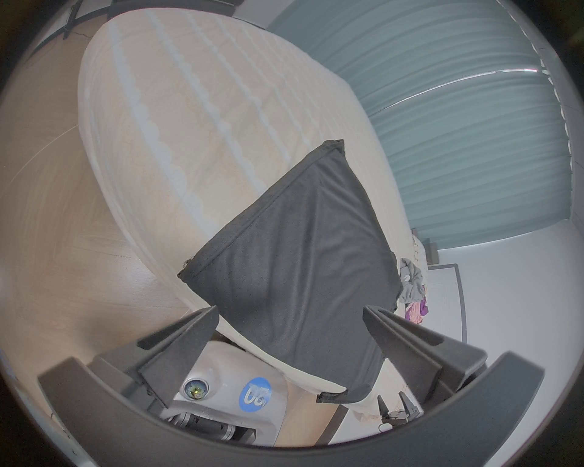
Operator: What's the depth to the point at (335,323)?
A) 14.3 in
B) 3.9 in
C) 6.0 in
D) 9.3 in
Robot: D
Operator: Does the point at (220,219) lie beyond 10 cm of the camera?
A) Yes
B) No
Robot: A
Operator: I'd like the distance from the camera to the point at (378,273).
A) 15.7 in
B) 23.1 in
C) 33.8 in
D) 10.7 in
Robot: A
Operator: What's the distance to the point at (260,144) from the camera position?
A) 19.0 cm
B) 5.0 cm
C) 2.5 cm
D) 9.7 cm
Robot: A
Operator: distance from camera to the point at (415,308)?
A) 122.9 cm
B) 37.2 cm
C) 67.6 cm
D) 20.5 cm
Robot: C
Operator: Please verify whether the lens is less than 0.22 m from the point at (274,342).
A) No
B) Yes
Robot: B
